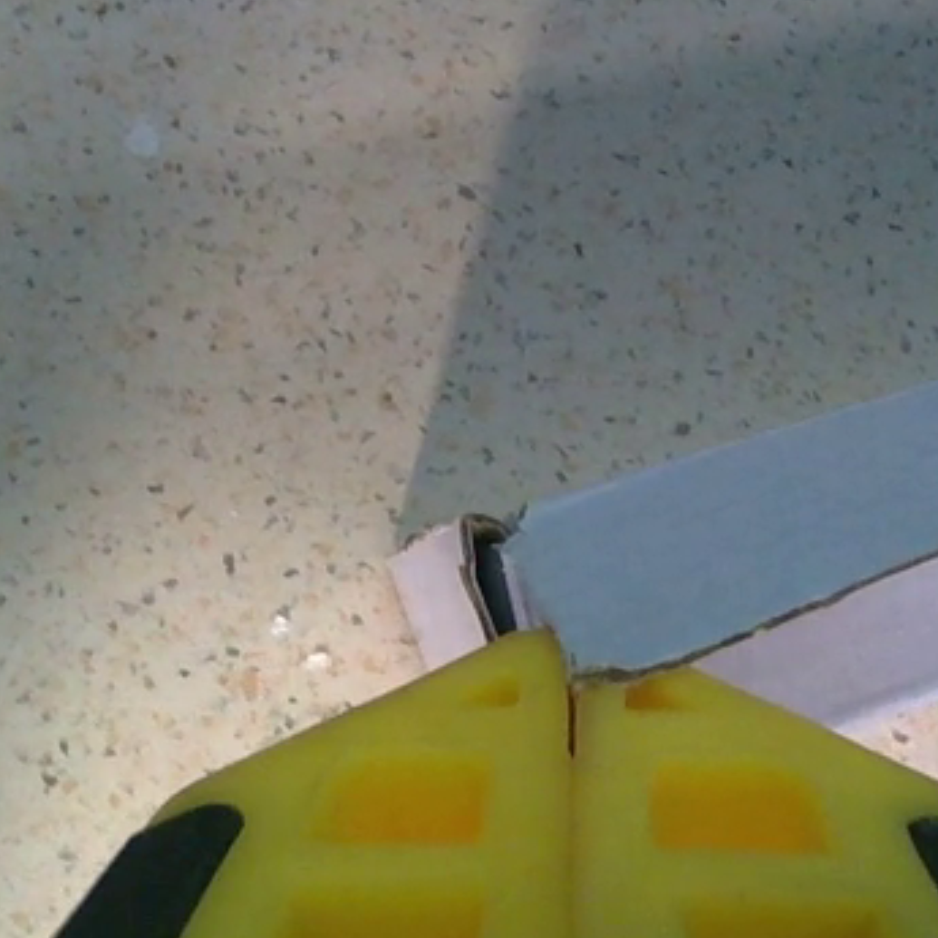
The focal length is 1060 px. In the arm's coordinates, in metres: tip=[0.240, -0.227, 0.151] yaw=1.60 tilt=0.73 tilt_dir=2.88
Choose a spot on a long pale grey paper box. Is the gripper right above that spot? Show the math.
Long pale grey paper box: at (659, 566)
Going straight down, the gripper lands at: (418, 618)
Gap right in the picture ≈ 0.008 m
Gap up in the picture ≈ 0.012 m
Picture right, in the arm's axes = (cos(yaw), sin(yaw)) = (cos(1.60), sin(1.60)) = (-0.029, 1.000)
Picture up, in the arm's axes = (-sin(yaw), cos(yaw)) = (-1.000, -0.029)
Move = gap right * picture right + gap up * picture up = 0.008 * (-0.029, 1.000) + 0.012 * (-1.000, -0.029) = (-0.012, 0.008) m
New position = tip + move = (0.240, -0.227) + (-0.012, 0.008) = (0.228, -0.219) m
Distance to move = sqrt((-0.012)^2 + 0.008^2) = 0.014 m
Lined up (within 0.02 m)? 0.014 < 0.02, so yes
